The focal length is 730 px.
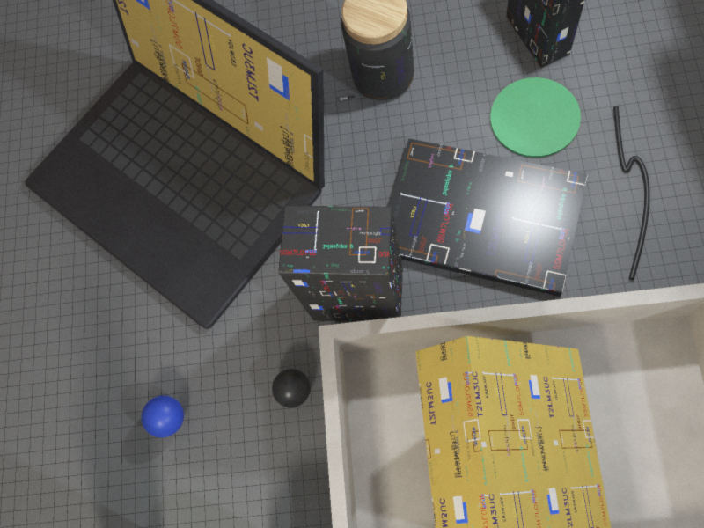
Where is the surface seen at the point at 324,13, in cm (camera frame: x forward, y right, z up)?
(90.5, -3.5, 31.2)

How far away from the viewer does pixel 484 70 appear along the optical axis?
0.853 metres

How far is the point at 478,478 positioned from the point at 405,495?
6.52 inches

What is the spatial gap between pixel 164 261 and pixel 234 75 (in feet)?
0.725

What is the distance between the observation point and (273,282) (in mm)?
804

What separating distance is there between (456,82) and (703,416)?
448 mm

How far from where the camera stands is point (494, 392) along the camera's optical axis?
59.9cm

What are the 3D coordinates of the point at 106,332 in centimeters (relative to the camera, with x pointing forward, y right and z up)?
(81.0, -27.4, -7.6)

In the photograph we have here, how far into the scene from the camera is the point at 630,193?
785 millimetres

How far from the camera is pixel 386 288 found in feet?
2.110

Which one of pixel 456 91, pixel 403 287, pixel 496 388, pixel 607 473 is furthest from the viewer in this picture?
pixel 456 91

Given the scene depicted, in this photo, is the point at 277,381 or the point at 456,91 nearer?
the point at 277,381

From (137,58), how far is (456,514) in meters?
0.645

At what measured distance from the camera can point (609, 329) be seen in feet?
2.430

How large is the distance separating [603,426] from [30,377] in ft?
2.004

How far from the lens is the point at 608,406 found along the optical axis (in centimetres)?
71.8

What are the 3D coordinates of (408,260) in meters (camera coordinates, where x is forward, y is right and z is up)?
(0.788, 0.062, 0.004)

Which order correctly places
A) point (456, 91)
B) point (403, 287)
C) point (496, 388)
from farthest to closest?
1. point (456, 91)
2. point (403, 287)
3. point (496, 388)

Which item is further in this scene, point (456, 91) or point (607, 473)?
point (456, 91)

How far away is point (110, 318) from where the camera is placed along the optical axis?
2.673ft

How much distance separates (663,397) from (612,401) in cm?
4.9

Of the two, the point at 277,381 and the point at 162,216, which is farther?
the point at 162,216

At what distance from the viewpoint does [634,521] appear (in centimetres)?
68.4
